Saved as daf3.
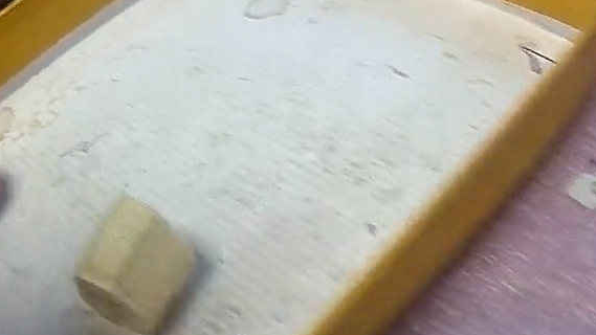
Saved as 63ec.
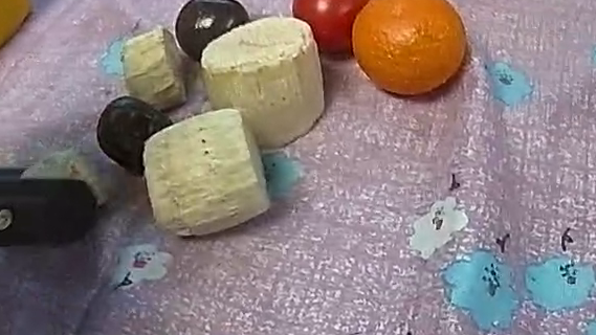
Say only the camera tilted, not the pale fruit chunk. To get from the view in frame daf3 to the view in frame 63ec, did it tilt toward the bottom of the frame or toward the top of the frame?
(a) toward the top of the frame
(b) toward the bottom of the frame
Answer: b
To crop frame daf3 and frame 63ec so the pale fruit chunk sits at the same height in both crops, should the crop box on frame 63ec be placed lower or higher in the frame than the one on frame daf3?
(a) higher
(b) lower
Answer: a
